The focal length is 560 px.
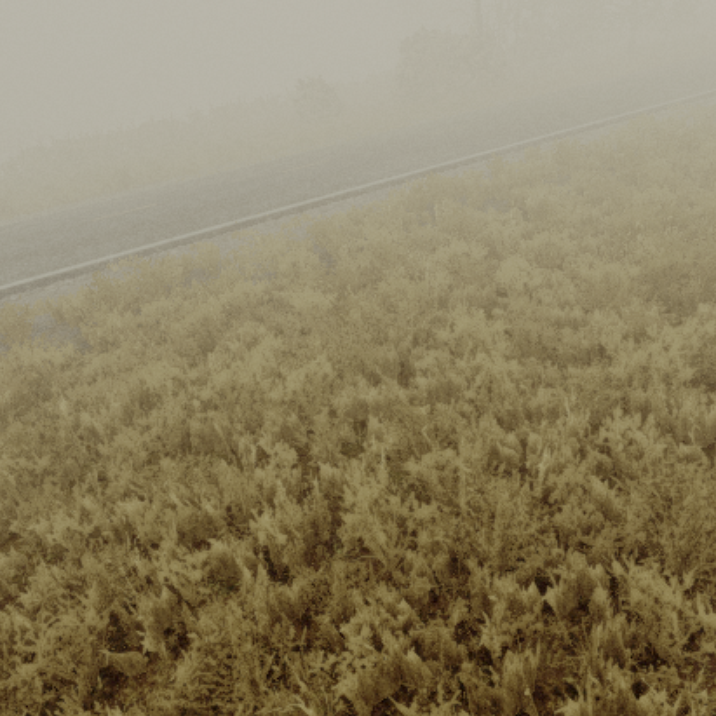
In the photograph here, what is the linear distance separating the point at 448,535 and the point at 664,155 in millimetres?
9277

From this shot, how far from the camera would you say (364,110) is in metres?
26.9

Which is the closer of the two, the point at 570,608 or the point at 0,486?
the point at 570,608

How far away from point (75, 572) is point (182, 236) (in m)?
8.63

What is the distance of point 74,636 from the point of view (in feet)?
11.1

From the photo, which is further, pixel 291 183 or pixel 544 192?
pixel 291 183

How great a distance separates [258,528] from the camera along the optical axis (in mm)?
3947

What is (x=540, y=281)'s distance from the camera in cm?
642

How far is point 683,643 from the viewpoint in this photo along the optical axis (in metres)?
2.99

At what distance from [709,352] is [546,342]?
4.55 feet

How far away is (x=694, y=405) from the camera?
4133 millimetres

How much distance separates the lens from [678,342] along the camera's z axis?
4.62 metres

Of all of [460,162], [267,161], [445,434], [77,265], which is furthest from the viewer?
[267,161]

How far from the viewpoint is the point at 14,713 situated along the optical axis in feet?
10.1

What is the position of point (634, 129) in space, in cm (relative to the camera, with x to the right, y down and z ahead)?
(608, -504, 1172)

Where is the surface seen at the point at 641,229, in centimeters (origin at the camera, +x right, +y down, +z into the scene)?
(370, -171, 712)

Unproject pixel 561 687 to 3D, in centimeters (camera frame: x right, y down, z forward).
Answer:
(106, 168, 312)

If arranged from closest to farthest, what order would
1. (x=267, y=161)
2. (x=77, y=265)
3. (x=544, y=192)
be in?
(x=544, y=192) → (x=77, y=265) → (x=267, y=161)

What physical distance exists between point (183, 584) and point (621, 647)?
9.04 feet

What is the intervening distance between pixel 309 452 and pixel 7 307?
17.8 ft

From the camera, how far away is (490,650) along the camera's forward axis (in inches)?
132

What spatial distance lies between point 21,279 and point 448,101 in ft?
62.1

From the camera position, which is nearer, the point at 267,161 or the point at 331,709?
the point at 331,709
